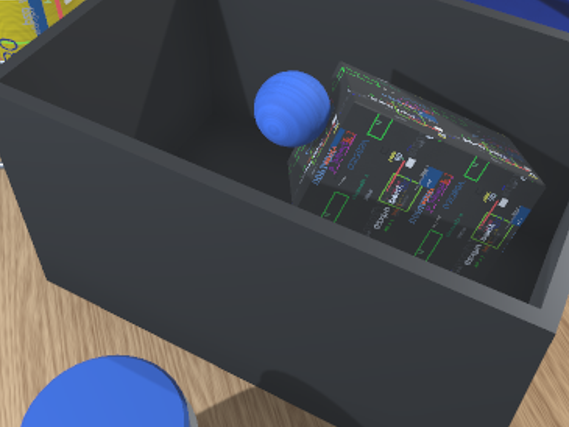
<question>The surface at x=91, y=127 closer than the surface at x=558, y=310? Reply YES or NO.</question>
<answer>NO</answer>
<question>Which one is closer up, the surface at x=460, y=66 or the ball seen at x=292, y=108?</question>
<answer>ball seen at x=292, y=108</answer>
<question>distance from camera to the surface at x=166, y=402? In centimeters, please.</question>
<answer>33.8</answer>
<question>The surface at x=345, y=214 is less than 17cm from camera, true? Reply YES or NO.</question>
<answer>NO</answer>
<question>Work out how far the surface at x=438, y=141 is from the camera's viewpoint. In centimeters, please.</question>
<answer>40.1</answer>
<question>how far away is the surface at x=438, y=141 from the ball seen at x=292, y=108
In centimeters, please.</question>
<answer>8.1</answer>
